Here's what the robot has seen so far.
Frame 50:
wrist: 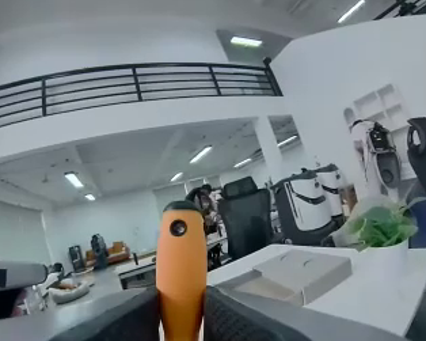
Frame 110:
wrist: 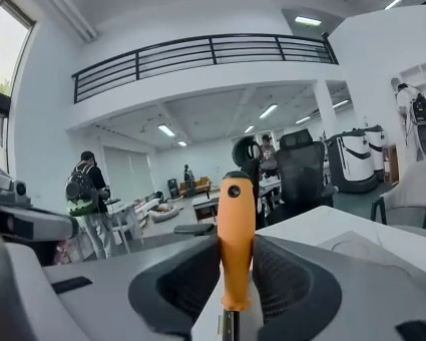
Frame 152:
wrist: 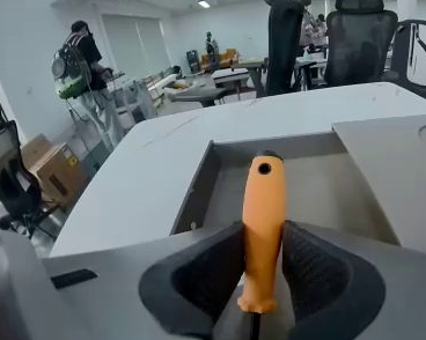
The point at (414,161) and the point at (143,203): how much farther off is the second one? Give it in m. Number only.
0.15
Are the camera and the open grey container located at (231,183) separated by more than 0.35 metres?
No
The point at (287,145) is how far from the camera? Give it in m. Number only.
0.20
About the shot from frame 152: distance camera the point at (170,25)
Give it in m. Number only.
5.13
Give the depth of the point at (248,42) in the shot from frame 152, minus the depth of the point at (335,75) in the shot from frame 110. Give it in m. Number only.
2.69
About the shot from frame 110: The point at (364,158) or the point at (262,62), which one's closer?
point at (364,158)
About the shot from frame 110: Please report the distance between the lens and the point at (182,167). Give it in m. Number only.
5.94
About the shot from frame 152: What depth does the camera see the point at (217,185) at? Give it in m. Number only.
0.21
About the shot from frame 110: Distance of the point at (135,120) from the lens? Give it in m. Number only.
3.69
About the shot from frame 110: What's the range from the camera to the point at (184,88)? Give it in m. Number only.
2.44
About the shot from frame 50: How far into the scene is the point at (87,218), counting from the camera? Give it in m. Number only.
6.01
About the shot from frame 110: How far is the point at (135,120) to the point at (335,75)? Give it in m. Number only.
5.02
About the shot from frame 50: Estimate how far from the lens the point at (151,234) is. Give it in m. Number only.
6.84
